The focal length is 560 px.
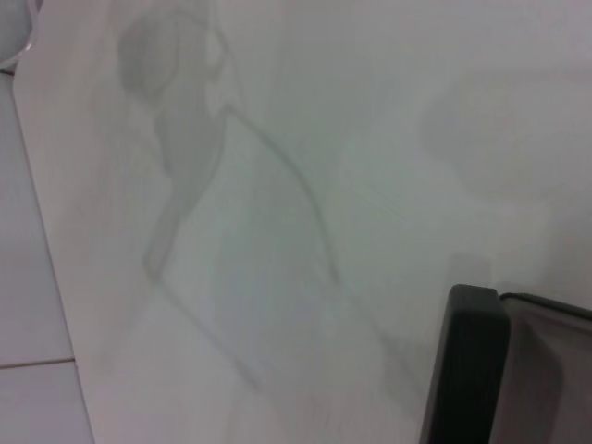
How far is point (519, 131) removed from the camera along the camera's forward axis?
0.230 metres

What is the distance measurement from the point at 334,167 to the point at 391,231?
5.0 cm

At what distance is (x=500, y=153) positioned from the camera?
0.235m

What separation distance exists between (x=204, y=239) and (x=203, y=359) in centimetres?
7.7

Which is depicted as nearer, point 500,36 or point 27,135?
point 500,36

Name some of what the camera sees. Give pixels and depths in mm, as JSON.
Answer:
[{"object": "case", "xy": [471, 364], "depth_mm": 173}]

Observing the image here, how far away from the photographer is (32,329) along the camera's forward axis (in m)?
0.477

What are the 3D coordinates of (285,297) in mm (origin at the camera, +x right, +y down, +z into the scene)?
(-2, 41, 315)

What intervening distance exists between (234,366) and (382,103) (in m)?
0.177

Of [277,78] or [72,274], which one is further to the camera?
[72,274]

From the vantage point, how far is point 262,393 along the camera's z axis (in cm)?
32.2

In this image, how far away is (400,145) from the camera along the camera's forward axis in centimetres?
26.9

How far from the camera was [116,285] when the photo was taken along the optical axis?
0.444 metres

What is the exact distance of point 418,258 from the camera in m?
0.258

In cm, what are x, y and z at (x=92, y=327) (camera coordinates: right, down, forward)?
(-16.1, 8.5, 46.3)

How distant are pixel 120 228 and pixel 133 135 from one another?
7.4cm

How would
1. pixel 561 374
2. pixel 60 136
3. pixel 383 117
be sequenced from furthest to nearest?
pixel 60 136 > pixel 383 117 > pixel 561 374

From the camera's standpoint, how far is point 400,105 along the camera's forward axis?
0.271m
